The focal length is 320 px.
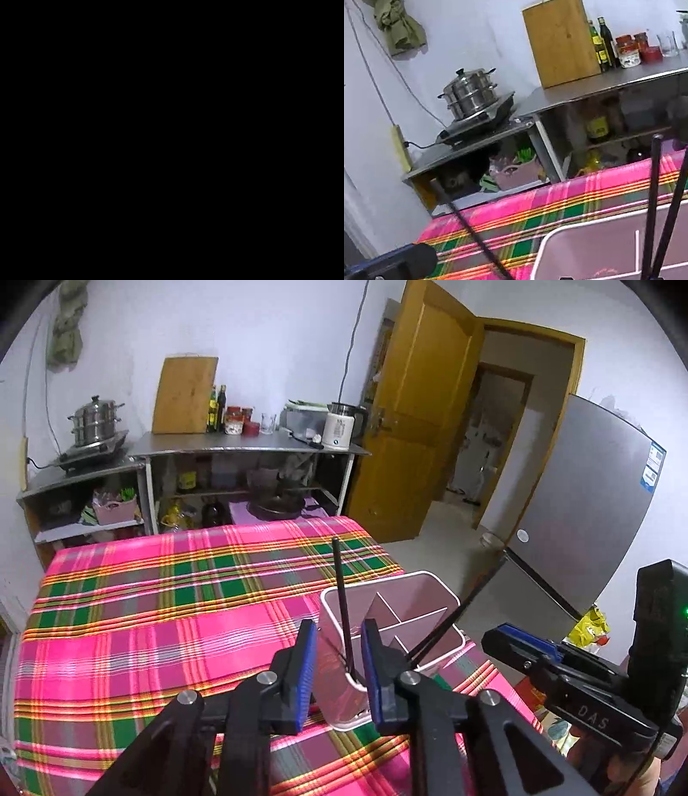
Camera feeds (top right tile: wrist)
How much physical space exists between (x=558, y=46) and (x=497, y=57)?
354 millimetres

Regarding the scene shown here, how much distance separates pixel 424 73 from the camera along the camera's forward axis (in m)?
1.881

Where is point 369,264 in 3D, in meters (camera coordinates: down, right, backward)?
(0.060, -0.084, -0.152)

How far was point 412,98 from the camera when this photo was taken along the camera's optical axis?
1783mm

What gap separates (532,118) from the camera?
1.318m

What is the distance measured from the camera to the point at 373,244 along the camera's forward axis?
1.367m

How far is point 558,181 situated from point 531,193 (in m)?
0.746

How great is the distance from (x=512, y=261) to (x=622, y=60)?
3.943ft

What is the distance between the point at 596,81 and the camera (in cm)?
137.3

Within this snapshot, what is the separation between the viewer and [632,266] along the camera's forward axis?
9.63 inches

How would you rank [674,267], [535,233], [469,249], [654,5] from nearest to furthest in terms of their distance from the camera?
[674,267]
[535,233]
[469,249]
[654,5]

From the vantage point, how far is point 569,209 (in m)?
0.543

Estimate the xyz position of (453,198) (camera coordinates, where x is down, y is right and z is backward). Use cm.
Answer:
(29.3, -33.9, -165.9)

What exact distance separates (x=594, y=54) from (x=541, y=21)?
0.329 m

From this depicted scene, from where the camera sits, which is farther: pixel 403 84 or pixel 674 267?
pixel 403 84

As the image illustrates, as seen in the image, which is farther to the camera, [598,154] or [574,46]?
[598,154]

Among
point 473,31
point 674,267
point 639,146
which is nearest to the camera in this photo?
point 674,267

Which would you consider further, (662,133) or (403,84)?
(403,84)

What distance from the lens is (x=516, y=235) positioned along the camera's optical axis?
21.64 inches

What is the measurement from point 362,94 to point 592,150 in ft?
4.041

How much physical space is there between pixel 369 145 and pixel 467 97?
515mm

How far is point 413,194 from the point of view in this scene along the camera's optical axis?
5.225 feet

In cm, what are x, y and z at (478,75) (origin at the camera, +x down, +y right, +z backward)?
(-31.0, -18.8, -150.9)
